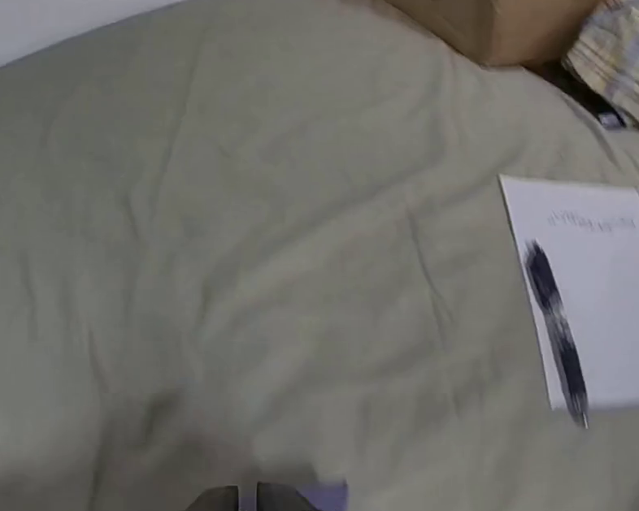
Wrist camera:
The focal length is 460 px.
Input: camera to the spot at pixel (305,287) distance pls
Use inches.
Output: It's roughly 13.2 in from the lens.
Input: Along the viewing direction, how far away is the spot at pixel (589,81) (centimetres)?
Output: The camera is 48.3 cm from the spot at pixel (589,81).
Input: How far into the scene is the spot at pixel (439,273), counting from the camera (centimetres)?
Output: Roughly 33.9 cm from the viewpoint.
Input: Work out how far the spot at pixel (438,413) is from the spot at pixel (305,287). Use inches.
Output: roughly 5.2 in
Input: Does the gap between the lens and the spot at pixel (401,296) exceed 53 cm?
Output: No.
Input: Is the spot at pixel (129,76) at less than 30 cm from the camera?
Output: No.
